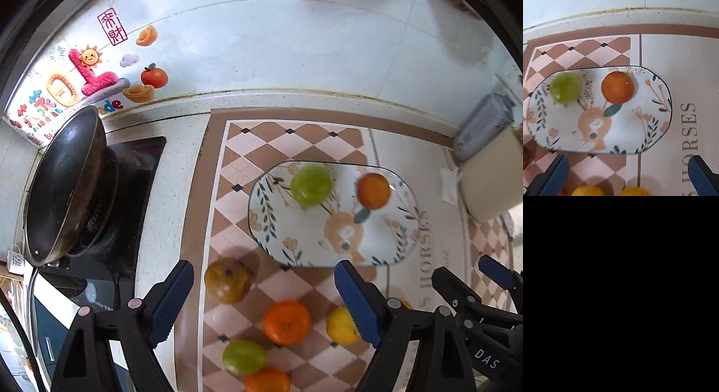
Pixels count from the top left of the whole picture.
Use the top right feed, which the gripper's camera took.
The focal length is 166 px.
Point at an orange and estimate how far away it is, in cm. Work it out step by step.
Position in the image: (617, 86)
Edges: (606, 76), (629, 99)
Apparent size = √((629 − 606)² + (99 − 76)²) = 33 px
Real size ≈ 5.3 cm
Depth = focal length × real size / apparent size = 166 × 5.3 / 33 = 26.7 cm
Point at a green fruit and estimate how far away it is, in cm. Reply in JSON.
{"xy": [565, 87], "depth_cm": 26.6}
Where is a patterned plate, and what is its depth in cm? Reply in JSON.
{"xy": [565, 128], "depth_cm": 29.0}
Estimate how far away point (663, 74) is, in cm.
31.3
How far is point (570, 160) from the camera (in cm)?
27.8
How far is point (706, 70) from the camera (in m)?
0.31
